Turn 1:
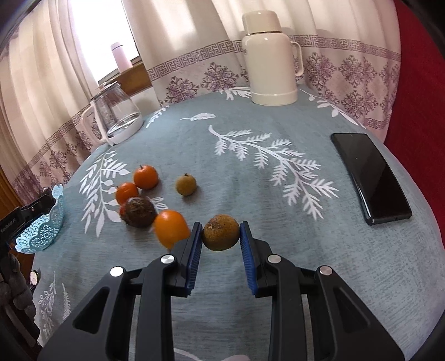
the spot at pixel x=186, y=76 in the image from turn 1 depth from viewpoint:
55 cm.
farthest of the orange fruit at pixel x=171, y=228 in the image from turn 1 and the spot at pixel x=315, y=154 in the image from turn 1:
The spot at pixel x=315, y=154 in the image from turn 1.
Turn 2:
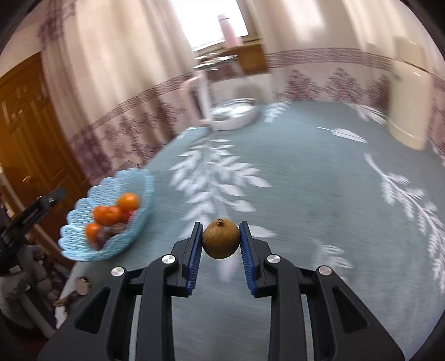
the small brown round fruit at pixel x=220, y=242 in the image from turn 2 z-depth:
11 cm.
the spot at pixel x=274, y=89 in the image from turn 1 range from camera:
34 cm.
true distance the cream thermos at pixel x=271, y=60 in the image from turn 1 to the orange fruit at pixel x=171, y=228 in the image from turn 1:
38 cm.
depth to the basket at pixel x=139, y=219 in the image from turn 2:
21 cm.
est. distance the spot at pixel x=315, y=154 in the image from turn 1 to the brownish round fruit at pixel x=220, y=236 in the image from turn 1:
19 cm.
